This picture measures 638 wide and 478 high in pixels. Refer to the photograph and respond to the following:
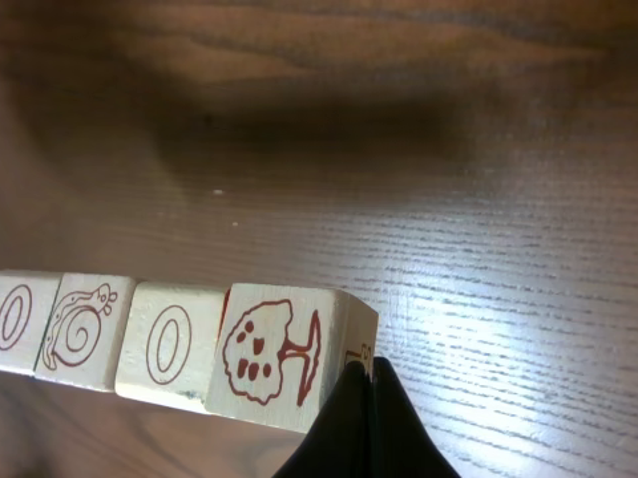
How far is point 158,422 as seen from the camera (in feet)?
0.970

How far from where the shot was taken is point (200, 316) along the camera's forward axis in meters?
0.110

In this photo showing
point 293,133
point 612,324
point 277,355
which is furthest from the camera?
point 293,133

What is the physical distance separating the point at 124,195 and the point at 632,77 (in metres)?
0.240

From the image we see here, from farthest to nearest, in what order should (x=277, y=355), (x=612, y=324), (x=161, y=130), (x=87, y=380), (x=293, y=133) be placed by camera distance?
(x=161, y=130) > (x=293, y=133) > (x=612, y=324) > (x=87, y=380) > (x=277, y=355)

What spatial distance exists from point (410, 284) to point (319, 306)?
0.309 feet

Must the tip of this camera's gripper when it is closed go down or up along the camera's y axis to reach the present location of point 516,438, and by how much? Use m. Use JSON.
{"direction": "down", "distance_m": 0.051}

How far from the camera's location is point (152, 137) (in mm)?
226

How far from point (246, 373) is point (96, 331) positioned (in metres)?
0.052

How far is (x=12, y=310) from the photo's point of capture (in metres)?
0.143

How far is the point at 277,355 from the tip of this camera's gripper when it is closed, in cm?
1.9

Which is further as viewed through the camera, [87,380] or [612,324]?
[612,324]

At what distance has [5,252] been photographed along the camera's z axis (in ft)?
1.057

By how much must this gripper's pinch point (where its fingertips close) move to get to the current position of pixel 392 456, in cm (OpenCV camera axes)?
(0.2, -0.6, -3.8)

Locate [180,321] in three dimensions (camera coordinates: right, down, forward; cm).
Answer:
(-3.5, 2.1, 11.2)

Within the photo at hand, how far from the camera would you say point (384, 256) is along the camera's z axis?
18.2cm

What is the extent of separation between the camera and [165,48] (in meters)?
0.206

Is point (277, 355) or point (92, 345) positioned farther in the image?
point (92, 345)

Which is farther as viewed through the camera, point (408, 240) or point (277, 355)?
point (408, 240)

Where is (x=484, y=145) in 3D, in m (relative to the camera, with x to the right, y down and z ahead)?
(0.060, -0.034, 0.151)

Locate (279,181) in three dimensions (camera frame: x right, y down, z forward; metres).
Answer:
(-0.017, -0.026, 0.197)

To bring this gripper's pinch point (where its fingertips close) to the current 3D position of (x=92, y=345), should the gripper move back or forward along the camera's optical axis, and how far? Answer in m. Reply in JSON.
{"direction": "forward", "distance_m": 0.028}

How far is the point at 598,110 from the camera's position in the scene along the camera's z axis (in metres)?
0.131

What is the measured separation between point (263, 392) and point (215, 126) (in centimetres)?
14.5

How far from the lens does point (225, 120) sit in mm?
202

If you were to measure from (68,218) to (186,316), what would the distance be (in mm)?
207

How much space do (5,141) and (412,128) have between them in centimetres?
26.2
